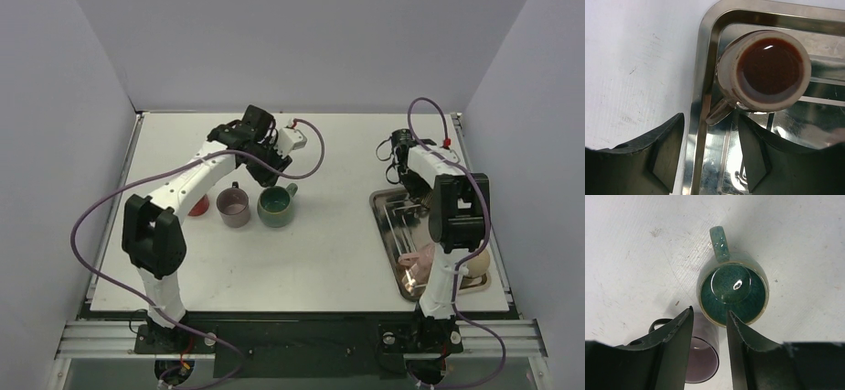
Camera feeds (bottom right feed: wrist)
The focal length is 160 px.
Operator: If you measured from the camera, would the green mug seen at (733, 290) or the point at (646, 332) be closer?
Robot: The green mug seen at (733, 290).
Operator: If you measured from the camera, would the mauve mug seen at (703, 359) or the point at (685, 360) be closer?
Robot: The point at (685, 360).
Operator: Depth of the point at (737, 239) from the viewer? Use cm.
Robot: 26.2 cm.
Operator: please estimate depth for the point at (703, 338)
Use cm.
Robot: 22.9 cm.
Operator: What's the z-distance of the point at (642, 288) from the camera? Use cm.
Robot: 29.8 cm.
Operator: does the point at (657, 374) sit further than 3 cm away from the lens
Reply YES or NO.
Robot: YES.
